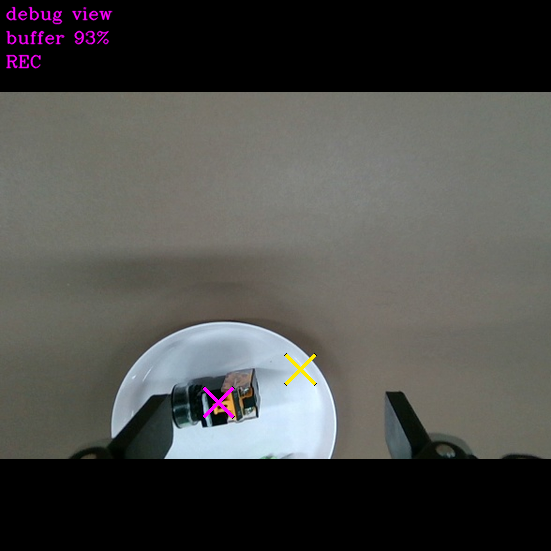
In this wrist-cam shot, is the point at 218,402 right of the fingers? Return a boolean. False
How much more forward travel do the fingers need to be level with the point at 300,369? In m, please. About 0.142 meters.
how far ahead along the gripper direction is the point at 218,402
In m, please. About 0.109 meters.
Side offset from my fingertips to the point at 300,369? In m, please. Right by 0.011 meters.
